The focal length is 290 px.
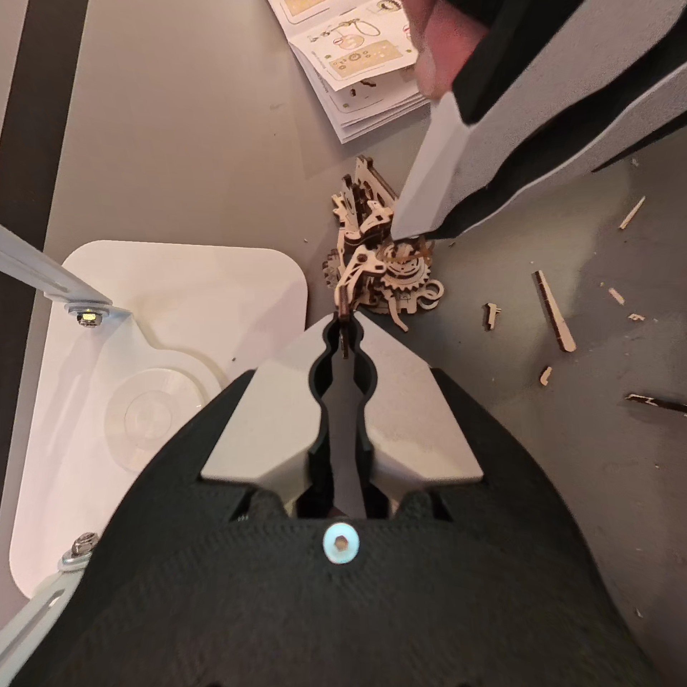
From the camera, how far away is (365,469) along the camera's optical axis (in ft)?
0.24

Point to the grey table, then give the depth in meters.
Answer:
[178,149], 0.203 meters

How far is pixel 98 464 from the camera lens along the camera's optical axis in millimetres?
177

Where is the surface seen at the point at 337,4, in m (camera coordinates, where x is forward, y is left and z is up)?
(0.203, 0.004, 0.239)

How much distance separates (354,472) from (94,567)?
5.58 inches

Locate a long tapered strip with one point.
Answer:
(554, 312)

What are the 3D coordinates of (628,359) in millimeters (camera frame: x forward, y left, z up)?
(176, -175, -10)

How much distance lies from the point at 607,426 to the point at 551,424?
33 mm

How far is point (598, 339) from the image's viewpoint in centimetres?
17.8

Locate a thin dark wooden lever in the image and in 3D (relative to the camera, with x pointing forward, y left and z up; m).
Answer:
(344, 301), at (0.124, 0.000, 0.018)

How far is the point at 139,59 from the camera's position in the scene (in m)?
0.21

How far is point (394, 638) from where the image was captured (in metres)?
0.04

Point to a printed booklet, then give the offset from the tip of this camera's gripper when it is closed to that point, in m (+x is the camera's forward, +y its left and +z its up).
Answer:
[356, 63], offset (0.024, -0.008, 0.156)

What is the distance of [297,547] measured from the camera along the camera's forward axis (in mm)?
49

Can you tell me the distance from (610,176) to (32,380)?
0.40m

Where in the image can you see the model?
[375, 260]

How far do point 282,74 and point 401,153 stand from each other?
0.342 feet

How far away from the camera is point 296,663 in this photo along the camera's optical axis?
0.123 feet

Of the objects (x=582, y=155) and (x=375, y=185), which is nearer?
(x=582, y=155)

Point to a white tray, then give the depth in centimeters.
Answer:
(193, 290), 18.9 centimeters

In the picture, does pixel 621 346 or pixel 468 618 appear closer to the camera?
pixel 468 618

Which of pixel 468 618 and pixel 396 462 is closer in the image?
pixel 468 618

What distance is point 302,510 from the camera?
0.17m
